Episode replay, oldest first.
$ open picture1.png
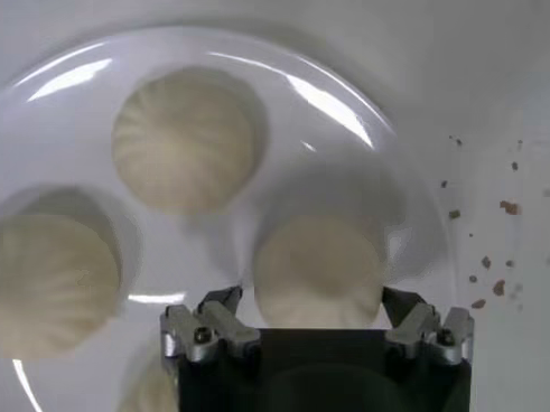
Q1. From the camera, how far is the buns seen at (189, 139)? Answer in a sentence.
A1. The camera is separated from the buns seen at (189, 139) by 8.3 inches.

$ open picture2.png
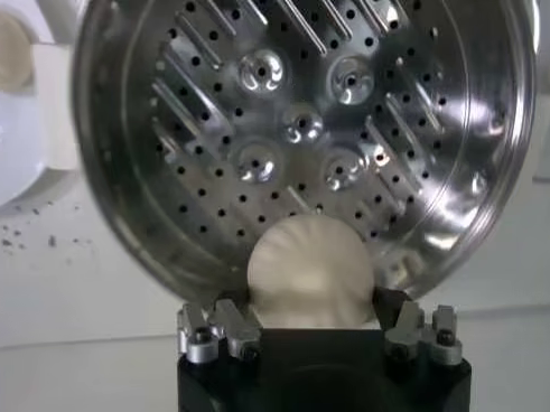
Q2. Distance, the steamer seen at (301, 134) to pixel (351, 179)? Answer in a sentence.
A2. The direct distance between the steamer seen at (301, 134) and pixel (351, 179) works out to 2.3 inches.

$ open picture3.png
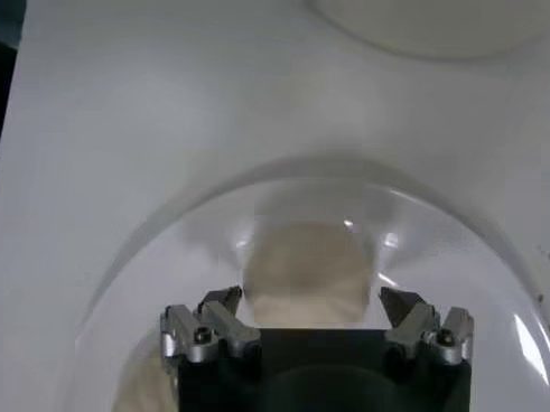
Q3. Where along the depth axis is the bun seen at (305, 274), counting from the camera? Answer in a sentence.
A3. Measured from the camera, the bun seen at (305, 274) is 9.5 inches away.

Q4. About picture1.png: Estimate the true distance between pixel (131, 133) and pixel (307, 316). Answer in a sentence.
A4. The real-world distance between pixel (131, 133) and pixel (307, 316) is approximately 5.8 inches.

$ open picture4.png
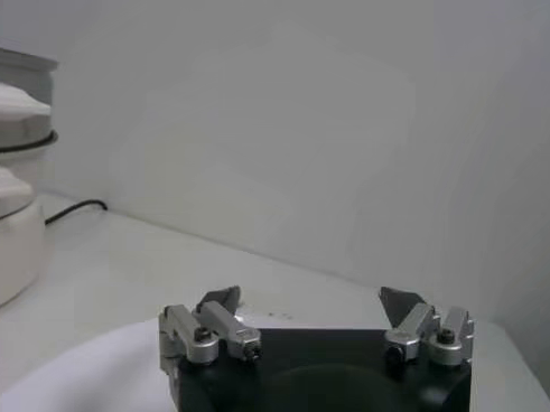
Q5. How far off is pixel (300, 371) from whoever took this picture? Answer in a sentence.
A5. Looking through the camera, pixel (300, 371) is about 5.3 inches away.

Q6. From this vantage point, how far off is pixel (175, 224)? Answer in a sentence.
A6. Pixel (175, 224) sits 23.5 inches from the camera.

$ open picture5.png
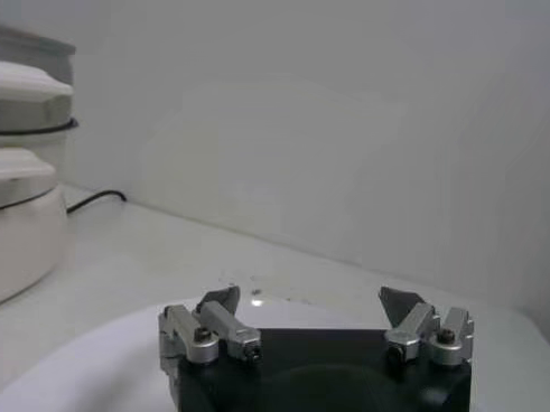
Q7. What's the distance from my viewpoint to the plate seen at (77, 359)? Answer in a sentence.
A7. From where the picture was taken, the plate seen at (77, 359) is about 9.8 inches away.

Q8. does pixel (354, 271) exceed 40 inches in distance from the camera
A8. no

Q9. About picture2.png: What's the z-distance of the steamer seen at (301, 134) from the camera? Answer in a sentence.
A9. The depth of the steamer seen at (301, 134) is 11.9 inches.

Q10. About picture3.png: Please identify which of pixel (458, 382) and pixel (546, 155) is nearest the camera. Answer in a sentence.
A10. Of pixel (458, 382) and pixel (546, 155), the lower depth value goes to pixel (458, 382).

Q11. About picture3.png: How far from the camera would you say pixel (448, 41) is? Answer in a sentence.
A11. Pixel (448, 41) lies at roughly 10.6 inches from the camera.

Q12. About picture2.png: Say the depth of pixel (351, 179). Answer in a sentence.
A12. Pixel (351, 179) appears at a camera distance of 12.3 inches.

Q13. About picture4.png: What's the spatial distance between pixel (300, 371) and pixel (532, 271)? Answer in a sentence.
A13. Taking depth into account, pixel (300, 371) and pixel (532, 271) are 18.4 inches apart.

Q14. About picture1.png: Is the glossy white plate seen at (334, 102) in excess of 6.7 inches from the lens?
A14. yes

